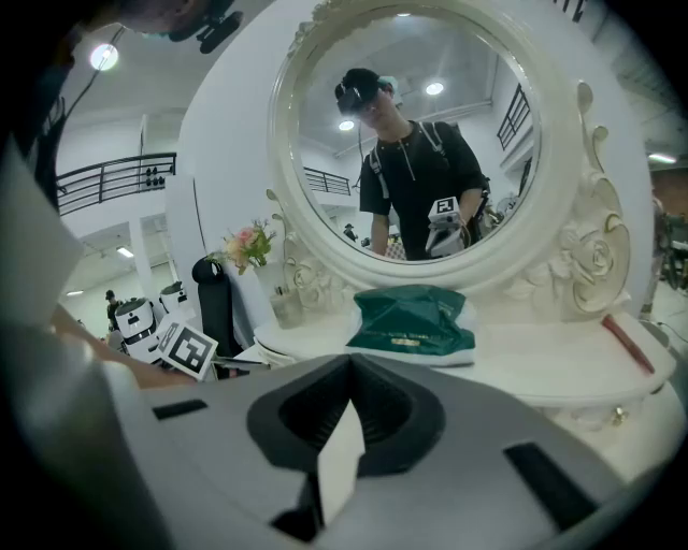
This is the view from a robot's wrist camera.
How far away from the viewer does the dark green packet at column 414, row 321 sit? In cm, please. Leave out the unit. 17.2
From the camera's point of view, is point column 491, row 305 more than 9.4 centimetres away? True or false? true
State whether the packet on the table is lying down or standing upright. lying down
Let me check the distance from point column 444, row 274 to the dark green packet at column 414, row 321. In cm, please. Leave out the unit. 8.0
How far away from the viewer does point column 335, row 265 sit? In cm, please. Leave out the unit. 29.9
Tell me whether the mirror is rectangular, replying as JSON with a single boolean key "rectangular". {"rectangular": false}
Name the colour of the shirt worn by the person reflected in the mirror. black
